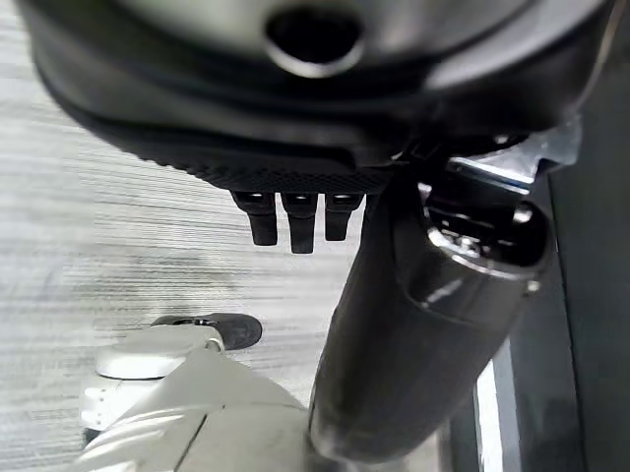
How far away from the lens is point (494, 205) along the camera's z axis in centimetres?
6.7

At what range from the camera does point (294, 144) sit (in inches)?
2.39

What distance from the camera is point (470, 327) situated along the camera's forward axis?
0.218 ft

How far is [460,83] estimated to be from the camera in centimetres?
4.9

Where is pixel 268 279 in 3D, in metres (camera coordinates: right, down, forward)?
(-0.129, 0.066, 0.625)

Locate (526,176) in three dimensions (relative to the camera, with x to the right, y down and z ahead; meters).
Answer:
(0.041, -0.015, 0.063)

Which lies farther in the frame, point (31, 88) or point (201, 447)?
point (31, 88)

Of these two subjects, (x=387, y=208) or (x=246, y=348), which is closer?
(x=387, y=208)

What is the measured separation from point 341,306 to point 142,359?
263 mm

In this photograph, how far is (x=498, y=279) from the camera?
6.0cm

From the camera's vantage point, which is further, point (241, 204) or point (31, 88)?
point (31, 88)

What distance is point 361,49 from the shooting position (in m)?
0.046

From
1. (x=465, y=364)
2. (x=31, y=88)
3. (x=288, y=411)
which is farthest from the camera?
(x=31, y=88)

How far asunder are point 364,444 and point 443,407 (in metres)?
0.029

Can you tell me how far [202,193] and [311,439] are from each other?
56.3 centimetres

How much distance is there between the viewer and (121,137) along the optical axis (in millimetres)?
59

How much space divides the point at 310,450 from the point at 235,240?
20.52 inches

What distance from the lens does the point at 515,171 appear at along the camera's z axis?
2.47 inches

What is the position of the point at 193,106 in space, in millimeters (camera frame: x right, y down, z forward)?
(-24, -25, 53)

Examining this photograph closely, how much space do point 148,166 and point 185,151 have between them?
1.980 ft

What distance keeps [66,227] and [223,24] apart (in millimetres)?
627

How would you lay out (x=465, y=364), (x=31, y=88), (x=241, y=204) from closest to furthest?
1. (x=465, y=364)
2. (x=241, y=204)
3. (x=31, y=88)

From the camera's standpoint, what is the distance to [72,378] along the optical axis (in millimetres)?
477
